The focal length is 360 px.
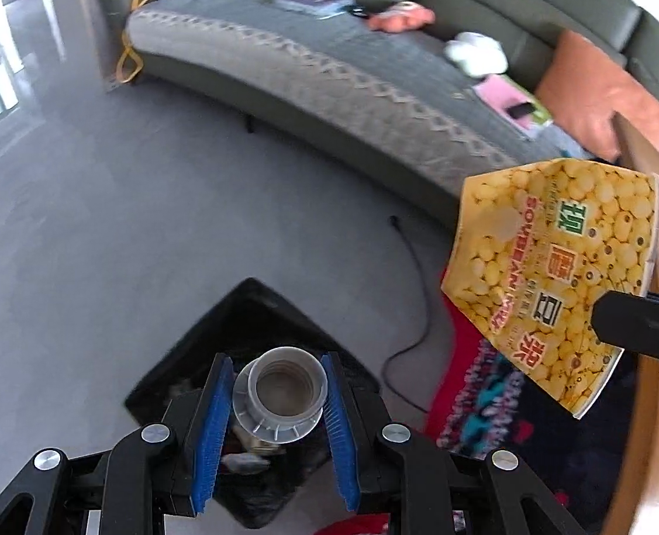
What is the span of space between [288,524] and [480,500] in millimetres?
742

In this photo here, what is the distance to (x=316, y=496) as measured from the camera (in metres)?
0.65

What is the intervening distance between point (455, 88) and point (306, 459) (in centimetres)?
86.8

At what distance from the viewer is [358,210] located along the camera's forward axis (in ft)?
3.50

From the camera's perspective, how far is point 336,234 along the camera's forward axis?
1.01m

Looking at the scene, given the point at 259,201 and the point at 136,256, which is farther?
the point at 259,201

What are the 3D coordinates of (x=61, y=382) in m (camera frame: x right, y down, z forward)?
(-0.631, 0.272, 0.654)

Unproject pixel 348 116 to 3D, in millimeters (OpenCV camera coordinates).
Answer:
(52, -353, 795)

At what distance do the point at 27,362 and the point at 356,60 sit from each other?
1114 millimetres

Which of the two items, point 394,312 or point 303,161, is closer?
point 394,312

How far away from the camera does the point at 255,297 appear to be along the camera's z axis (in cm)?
64.4

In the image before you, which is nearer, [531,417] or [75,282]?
[531,417]

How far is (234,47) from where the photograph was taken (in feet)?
2.63

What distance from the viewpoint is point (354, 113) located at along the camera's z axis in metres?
0.78

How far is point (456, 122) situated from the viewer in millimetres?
699

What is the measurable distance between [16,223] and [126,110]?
24.38 inches

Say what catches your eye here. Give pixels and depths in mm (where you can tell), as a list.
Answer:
- black-lined trash bin (189, 358): 600 mm
- black cable (427, 299)
- red patterned cloth (480, 380): 563 mm
- grey-green sofa (335, 54): 767 mm
- small grey plastic bottle (283, 397): 98 mm

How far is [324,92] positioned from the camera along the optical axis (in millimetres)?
782
